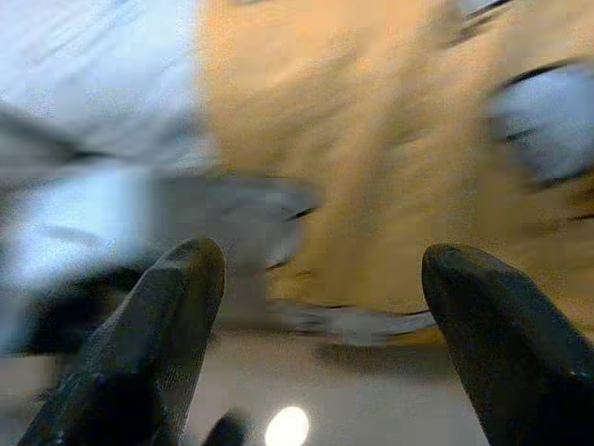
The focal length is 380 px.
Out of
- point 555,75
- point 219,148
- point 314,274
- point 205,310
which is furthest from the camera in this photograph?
point 314,274

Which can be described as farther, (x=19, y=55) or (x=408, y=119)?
(x=19, y=55)

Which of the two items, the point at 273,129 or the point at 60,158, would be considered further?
the point at 60,158

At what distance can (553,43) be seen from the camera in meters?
0.27

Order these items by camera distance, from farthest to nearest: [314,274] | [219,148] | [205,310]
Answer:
1. [314,274]
2. [219,148]
3. [205,310]

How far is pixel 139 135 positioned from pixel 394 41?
0.845ft

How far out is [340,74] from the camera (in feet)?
1.02

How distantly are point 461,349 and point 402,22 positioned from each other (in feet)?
0.95

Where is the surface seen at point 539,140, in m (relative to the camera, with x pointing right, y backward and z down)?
(0.202, -0.312, -0.068)

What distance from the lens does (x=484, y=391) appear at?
0.07m

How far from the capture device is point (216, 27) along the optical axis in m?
0.35

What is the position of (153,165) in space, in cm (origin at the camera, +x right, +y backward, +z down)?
(-15.1, -39.6, -6.1)

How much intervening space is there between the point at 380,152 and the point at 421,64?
78 millimetres

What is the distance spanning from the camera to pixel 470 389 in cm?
7.8

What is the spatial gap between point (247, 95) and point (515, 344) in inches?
12.46

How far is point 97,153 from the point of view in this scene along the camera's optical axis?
0.40 m

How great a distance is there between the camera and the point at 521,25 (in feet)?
0.91

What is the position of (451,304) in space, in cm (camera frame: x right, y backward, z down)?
(3.5, -8.5, 1.8)

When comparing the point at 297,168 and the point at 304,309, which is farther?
the point at 304,309

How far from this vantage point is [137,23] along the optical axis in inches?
15.05

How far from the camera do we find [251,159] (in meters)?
0.37

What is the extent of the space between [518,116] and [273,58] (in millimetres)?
209

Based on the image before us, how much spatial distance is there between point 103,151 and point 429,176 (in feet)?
1.08
